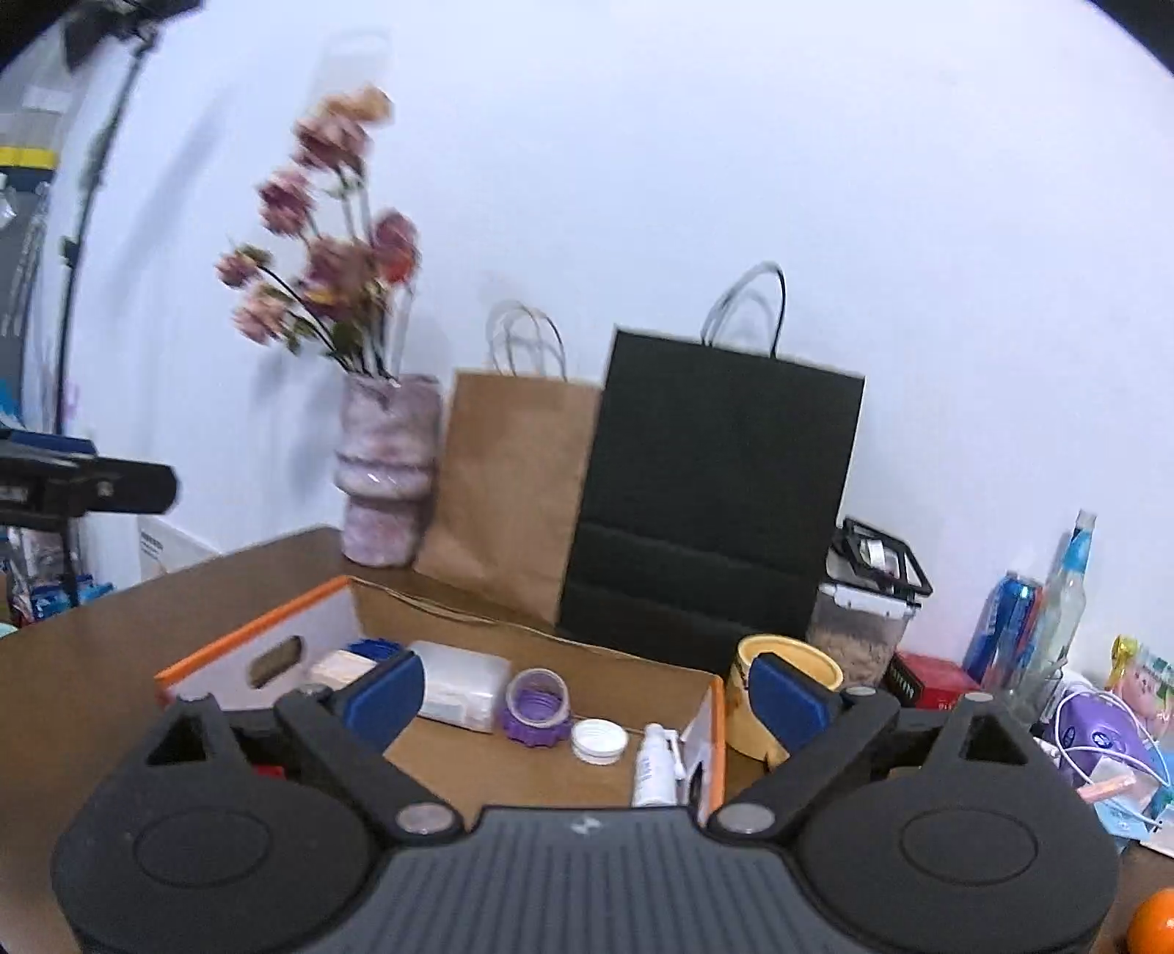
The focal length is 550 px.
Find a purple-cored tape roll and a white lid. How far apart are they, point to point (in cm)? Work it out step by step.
Purple-cored tape roll: at (540, 707), depth ≈ 39.3 cm
White lid: at (599, 740), depth ≈ 38.3 cm
Gap in the image plane ≈ 4.9 cm
Depth gap = 39.3 - 38.3 = 1.0 cm
Distance = √(gap in the image plane² + depth gap²) = √(4.9² + 1.0²) = 5.0 cm
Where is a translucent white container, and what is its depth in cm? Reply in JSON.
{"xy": [464, 687], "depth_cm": 38.9}
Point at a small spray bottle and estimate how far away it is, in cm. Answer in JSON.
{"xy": [654, 764], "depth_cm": 34.9}
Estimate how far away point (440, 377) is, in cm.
69.7
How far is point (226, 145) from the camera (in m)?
0.76
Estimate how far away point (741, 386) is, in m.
0.49
